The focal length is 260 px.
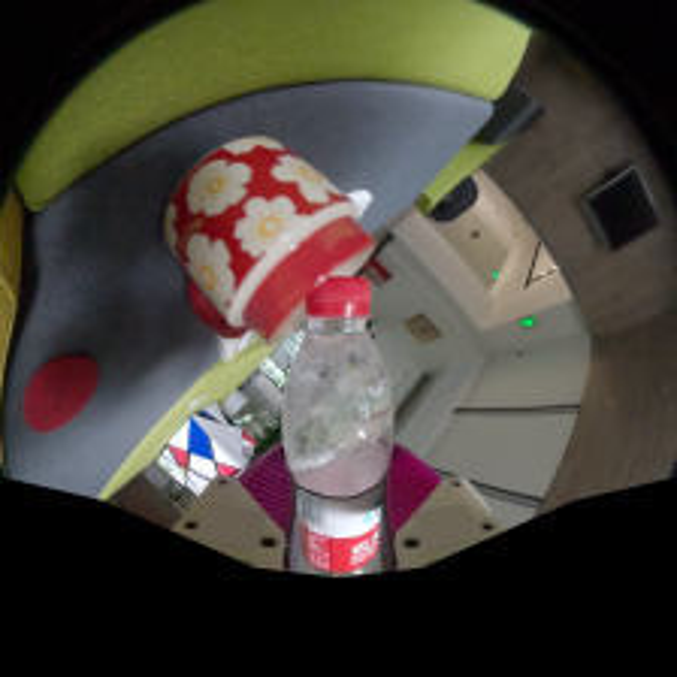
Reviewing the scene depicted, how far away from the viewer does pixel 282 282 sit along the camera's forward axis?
3.90 inches

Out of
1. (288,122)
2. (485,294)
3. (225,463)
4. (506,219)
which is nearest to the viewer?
(288,122)

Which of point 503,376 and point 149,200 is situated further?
point 503,376

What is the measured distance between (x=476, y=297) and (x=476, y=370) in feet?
4.640

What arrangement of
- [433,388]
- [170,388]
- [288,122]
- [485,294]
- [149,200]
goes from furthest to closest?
[433,388] → [485,294] → [170,388] → [288,122] → [149,200]

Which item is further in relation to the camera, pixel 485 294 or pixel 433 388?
pixel 433 388

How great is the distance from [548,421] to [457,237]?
562.6cm

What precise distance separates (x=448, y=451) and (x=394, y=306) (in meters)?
3.270

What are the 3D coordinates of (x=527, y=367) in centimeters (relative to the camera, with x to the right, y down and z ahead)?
(302.4, 47.4, 343.0)

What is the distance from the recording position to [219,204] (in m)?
0.090

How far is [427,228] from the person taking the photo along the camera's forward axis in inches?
181.40

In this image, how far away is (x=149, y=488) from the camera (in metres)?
3.003

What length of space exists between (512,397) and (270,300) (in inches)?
165.83

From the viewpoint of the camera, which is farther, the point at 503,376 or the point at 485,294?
the point at 485,294

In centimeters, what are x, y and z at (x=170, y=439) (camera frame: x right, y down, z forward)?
(-49.8, 30.2, 62.0)

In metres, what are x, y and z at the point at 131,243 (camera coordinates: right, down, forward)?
(-0.108, -0.049, 0.098)

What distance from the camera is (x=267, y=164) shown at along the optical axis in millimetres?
94

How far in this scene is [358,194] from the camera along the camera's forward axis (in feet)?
1.002

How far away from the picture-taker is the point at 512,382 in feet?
11.579

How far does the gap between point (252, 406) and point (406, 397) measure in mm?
3665

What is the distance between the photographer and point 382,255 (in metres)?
4.879

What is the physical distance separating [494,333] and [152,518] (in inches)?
268.06

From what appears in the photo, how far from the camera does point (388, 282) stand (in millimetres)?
5284
